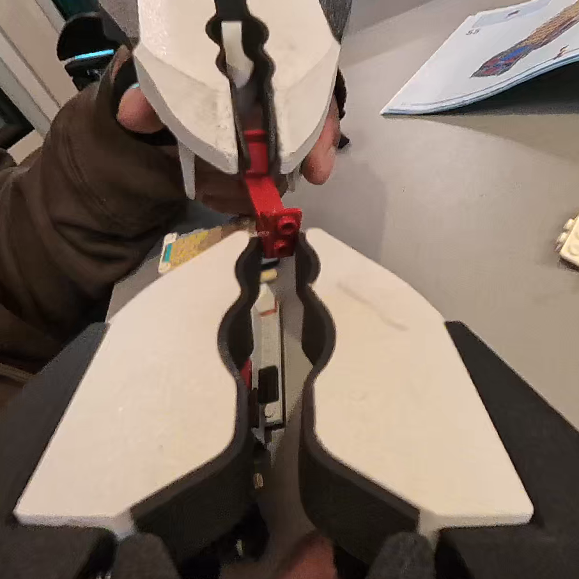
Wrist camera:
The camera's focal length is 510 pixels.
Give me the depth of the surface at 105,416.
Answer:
The surface at 105,416 lies at roughly 77 mm from the camera.
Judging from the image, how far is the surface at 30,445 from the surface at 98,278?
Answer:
The 3D distance between the surface at 30,445 and the surface at 98,278 comes to 251 mm.
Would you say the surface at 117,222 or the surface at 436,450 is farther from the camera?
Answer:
Of the surface at 117,222 and the surface at 436,450, the one farther from the camera is the surface at 117,222.
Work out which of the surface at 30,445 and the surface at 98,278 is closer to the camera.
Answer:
Of the surface at 30,445 and the surface at 98,278, nearest the camera position is the surface at 30,445.
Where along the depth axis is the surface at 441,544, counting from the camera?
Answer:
The camera sees the surface at 441,544 at a depth of 63 mm.
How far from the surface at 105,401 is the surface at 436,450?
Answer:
Straight-line distance, the surface at 436,450 to the surface at 105,401: 49 mm.
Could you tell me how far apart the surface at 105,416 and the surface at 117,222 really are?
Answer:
The vector from the surface at 105,416 to the surface at 117,222 has a length of 238 mm.
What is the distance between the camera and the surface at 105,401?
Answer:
The surface at 105,401 is at a depth of 79 mm.
